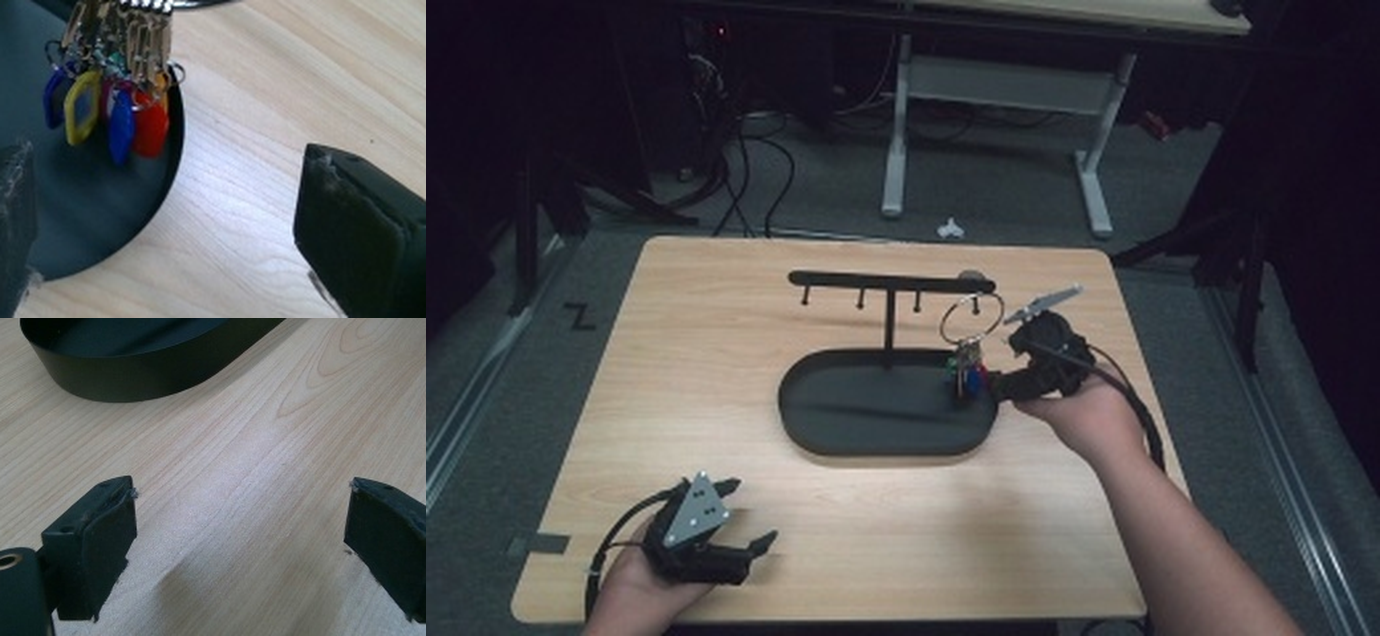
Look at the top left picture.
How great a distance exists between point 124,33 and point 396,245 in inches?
5.06

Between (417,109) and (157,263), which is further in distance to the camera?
(417,109)

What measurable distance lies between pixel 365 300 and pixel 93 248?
16.0 cm

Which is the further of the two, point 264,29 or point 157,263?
point 264,29

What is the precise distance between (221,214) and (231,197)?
0.011 meters

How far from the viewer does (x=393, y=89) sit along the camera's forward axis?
0.303 meters

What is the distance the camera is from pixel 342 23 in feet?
1.001

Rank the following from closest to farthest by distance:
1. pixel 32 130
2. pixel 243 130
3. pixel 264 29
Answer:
pixel 32 130 < pixel 243 130 < pixel 264 29

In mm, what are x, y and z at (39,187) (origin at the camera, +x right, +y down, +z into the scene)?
(-88, 15, 216)

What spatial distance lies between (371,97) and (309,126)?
4.8 cm

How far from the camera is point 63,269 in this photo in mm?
210

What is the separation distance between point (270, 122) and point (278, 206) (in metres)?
0.049

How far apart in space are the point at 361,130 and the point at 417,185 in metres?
0.045

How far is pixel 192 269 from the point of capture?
0.232m

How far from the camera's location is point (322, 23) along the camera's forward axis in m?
0.300

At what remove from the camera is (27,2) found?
0.241 m

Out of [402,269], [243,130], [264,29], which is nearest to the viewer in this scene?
[402,269]

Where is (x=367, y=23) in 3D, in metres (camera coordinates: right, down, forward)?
(0.097, -0.088, 0.311)

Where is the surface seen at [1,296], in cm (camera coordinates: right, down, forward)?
(-3.6, 2.4, 7.1)

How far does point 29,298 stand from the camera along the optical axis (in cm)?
20.3

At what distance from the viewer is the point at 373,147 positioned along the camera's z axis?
0.939ft

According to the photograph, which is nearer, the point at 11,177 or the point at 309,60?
the point at 11,177

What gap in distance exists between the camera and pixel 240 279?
0.238m
